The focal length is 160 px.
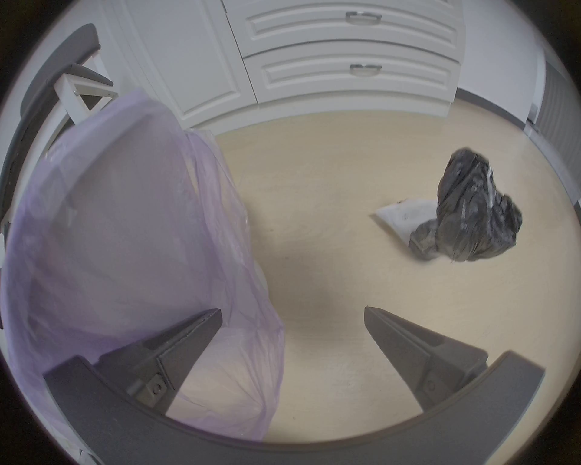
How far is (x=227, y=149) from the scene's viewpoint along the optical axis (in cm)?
50.6

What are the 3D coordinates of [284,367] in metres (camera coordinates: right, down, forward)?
(-0.008, 0.182, 0.173)

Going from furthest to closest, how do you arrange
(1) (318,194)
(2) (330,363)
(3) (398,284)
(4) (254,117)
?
(4) (254,117) > (1) (318,194) > (3) (398,284) > (2) (330,363)

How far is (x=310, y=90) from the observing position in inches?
17.31

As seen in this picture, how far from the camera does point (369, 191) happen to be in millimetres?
283

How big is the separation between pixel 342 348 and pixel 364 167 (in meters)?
0.35

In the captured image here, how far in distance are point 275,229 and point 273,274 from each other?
0.08 m

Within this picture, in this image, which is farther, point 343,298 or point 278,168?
point 278,168

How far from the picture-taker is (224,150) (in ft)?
1.66

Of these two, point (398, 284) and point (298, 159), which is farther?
point (298, 159)

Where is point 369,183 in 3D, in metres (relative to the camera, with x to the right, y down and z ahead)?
(0.162, -0.101, 0.293)

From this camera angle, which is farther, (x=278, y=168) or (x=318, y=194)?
(x=278, y=168)

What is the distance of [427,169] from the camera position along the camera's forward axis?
28.0cm

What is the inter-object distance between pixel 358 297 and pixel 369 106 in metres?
0.67

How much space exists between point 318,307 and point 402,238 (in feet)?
0.53

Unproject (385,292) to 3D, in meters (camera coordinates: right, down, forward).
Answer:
(0.133, 0.084, 0.192)

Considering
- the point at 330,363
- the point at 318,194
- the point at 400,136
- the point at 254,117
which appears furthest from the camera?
the point at 254,117

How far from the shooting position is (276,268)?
0.25 m

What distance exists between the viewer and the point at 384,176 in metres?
0.29

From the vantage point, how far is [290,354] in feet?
0.59

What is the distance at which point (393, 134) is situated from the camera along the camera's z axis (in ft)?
1.21

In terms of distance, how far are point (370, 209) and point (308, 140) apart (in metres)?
0.29

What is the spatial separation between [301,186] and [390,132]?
349 millimetres
